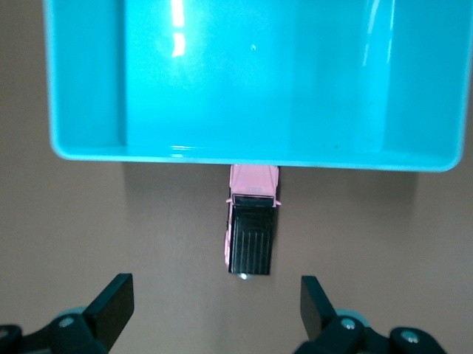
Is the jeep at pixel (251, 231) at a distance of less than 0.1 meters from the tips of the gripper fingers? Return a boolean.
false
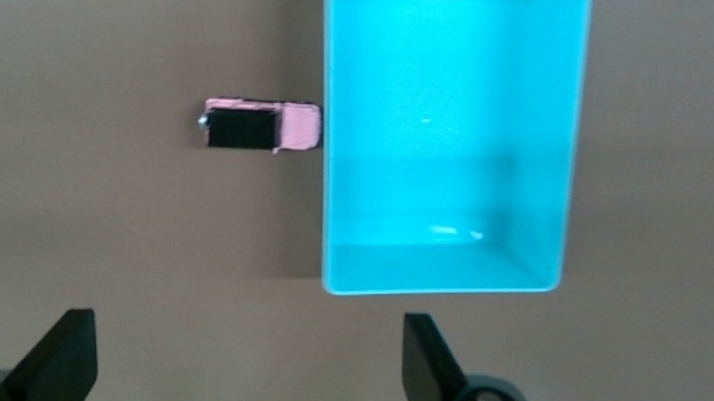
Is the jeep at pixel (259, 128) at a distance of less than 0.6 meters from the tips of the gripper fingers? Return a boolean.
true
